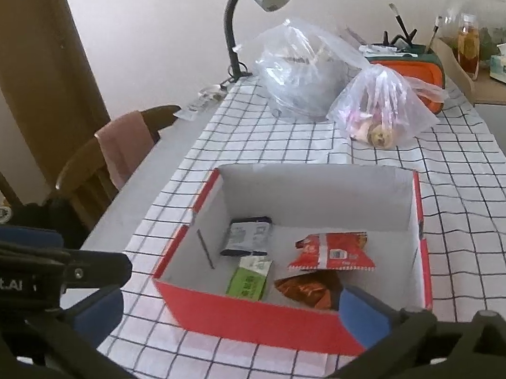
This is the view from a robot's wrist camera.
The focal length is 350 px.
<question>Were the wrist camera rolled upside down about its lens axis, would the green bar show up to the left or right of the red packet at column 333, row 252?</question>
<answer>Right.</answer>
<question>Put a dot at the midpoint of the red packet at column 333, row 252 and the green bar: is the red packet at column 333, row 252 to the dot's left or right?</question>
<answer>Right.</answer>
